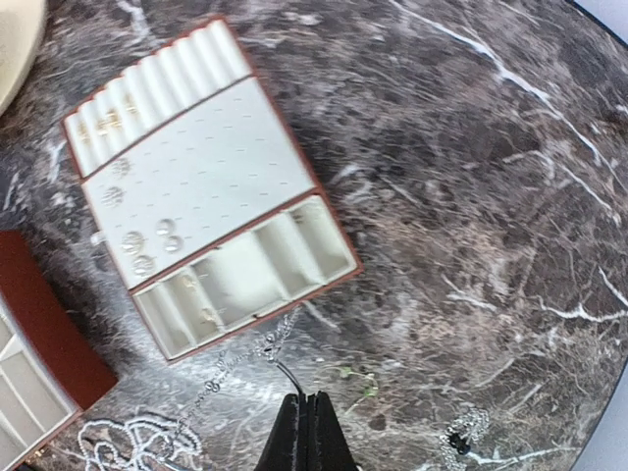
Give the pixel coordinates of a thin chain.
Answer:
(266,345)

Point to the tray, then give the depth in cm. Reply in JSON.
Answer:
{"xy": [217, 158], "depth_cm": 21.1}

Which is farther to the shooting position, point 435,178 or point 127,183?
point 435,178

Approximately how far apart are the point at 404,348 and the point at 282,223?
134mm

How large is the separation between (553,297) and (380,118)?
219 mm

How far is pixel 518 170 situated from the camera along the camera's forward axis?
23.5 centimetres

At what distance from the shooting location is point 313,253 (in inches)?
8.61

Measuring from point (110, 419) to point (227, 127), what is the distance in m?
0.276

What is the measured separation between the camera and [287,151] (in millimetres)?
212

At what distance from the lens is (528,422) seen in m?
0.246

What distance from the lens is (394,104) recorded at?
0.763ft

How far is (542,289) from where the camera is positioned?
0.240 metres

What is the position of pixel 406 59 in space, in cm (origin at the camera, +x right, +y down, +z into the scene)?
(7.9, -13.8, 23.1)

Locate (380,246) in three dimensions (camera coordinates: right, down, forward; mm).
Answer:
(54, 8, 238)

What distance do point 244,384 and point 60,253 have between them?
19.2cm

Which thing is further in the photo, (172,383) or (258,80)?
(172,383)

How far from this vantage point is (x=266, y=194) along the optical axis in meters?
0.213

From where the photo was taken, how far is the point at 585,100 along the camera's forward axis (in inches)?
9.11
